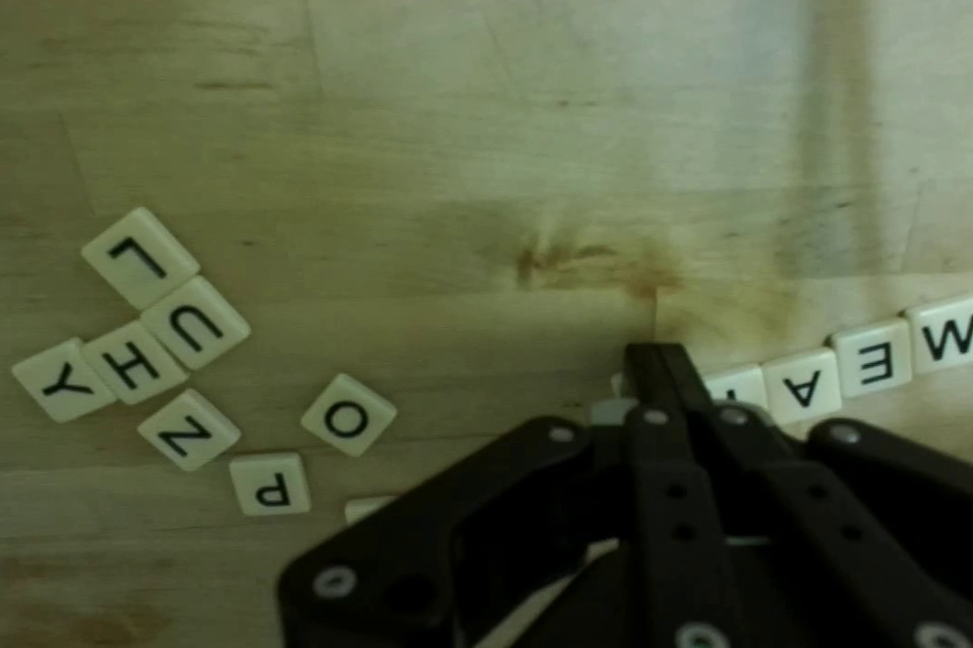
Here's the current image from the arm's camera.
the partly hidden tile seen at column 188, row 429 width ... 2 centimeters.
